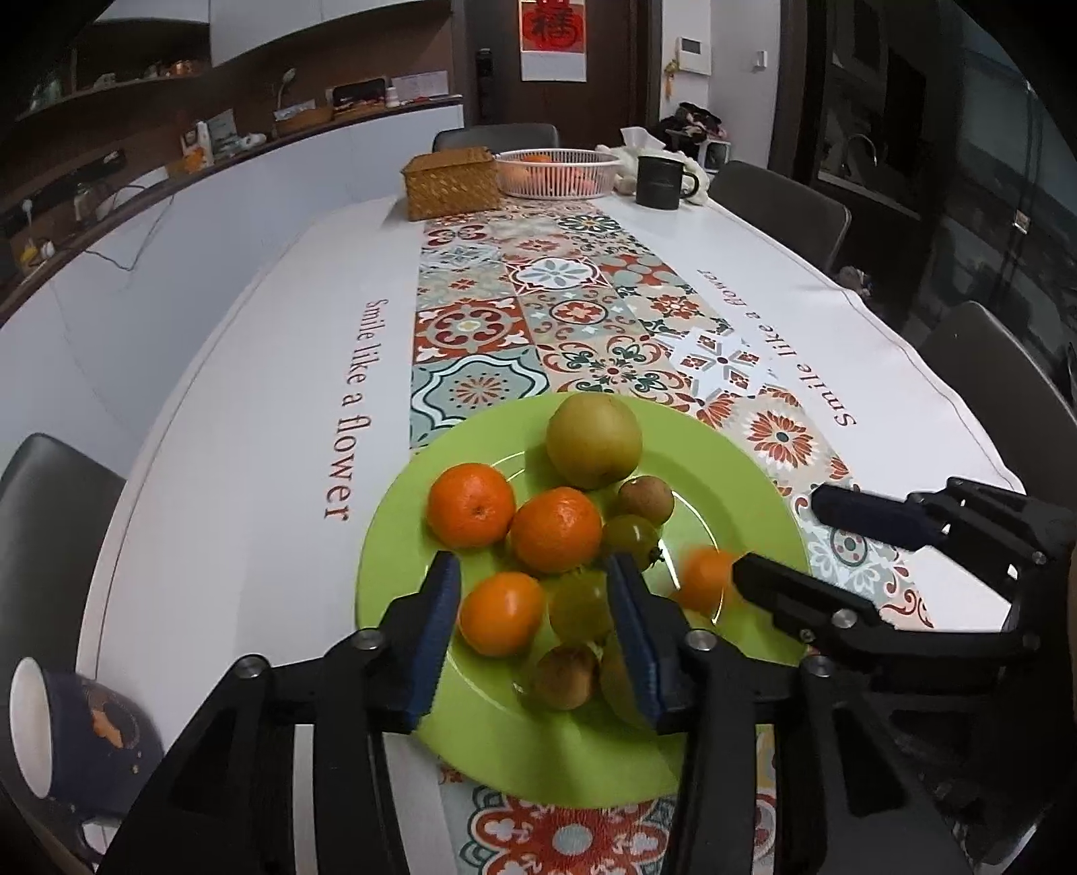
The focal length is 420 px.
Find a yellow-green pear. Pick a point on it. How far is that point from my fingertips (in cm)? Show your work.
Where the fingertips would meet: pixel (533, 565), depth: about 13.1 cm
Yellow-green pear: pixel (593, 440), depth: about 19.6 cm
Forward = object depth - fingertip depth = 19.6 - 13.1 = 6.5 cm
Right of the fingertips: about 2.8 cm
Down from the fingertips: about -4.3 cm
Total distance = sqrt(forward^2 + right^2 + down^2) = sqrt(6.5^2 + 2.8^2 + (-4.3)^2) = 8.3 cm
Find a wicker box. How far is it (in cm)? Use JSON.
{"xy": [452, 181], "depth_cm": 56.1}
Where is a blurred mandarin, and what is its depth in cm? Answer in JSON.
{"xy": [704, 578], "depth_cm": 16.0}
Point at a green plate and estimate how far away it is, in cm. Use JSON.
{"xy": [733, 471], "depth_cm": 21.3}
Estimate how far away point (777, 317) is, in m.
0.370
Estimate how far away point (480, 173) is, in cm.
56.1
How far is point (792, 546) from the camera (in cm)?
17.8
